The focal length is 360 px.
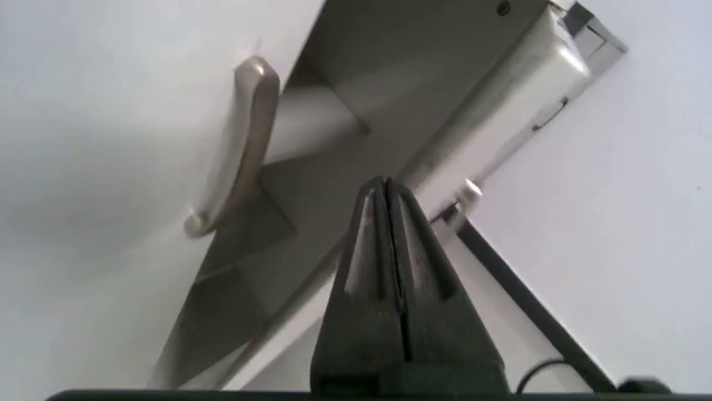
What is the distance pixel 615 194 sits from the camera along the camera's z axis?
70.7 cm
